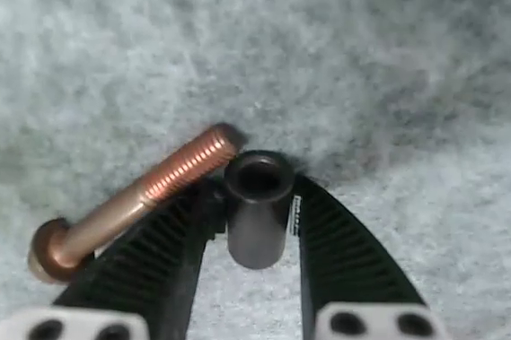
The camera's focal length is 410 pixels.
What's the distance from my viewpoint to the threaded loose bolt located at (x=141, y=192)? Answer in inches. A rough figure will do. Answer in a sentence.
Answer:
Looking through the camera, the threaded loose bolt located at (x=141, y=192) is about 4in away.
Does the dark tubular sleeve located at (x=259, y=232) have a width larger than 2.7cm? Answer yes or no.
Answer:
No
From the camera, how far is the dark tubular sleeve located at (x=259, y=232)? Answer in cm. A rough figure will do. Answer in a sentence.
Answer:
The camera sees the dark tubular sleeve located at (x=259, y=232) at a depth of 11cm.
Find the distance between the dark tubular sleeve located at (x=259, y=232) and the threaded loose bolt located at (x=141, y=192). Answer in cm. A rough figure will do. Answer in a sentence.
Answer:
Between the dark tubular sleeve located at (x=259, y=232) and the threaded loose bolt located at (x=141, y=192), the distance is 3cm.
